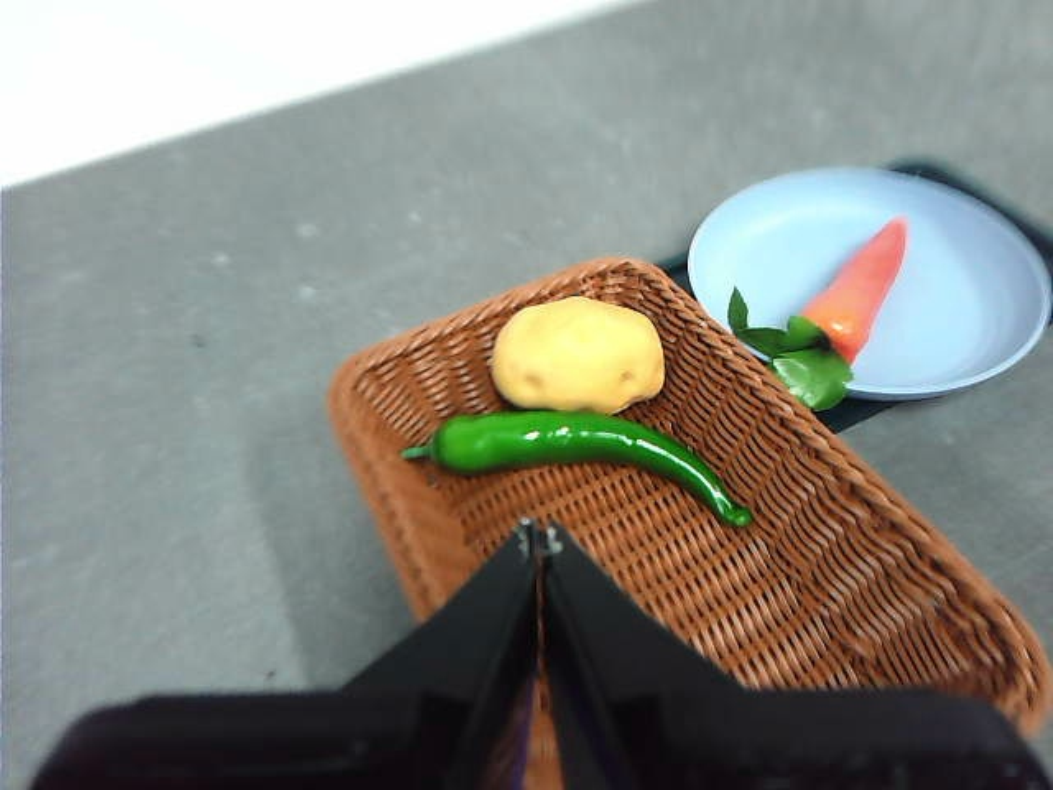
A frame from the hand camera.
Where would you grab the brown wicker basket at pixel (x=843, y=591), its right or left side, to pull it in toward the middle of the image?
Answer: left
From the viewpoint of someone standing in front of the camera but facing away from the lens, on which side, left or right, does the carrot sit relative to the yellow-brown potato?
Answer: right
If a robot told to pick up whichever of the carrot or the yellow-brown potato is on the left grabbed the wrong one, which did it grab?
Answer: the carrot
